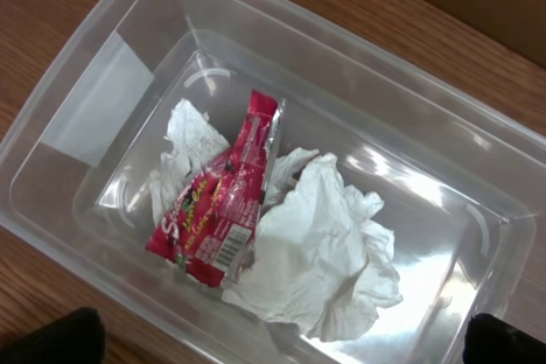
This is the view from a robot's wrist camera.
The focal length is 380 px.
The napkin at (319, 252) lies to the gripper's right.
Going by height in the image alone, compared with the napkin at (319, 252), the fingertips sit lower.
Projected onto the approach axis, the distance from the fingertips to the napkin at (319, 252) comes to 0.150 meters.
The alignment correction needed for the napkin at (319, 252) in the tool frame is 0.024 meters right and 0.081 meters down.
